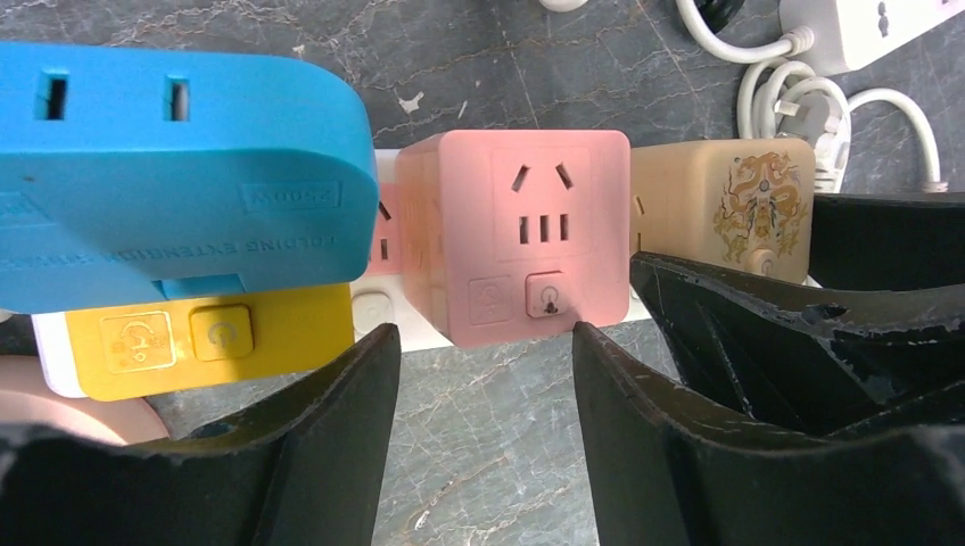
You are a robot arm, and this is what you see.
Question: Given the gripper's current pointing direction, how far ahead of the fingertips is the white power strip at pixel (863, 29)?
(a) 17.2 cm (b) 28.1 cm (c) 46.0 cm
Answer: a

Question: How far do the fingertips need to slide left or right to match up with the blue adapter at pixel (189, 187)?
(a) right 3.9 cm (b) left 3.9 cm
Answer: b

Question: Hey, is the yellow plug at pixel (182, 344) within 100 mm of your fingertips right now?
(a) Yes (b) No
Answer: a

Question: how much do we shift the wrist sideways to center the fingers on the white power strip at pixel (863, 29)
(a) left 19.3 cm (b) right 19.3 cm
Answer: b

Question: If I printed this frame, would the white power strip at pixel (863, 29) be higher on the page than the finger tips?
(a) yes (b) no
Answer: a

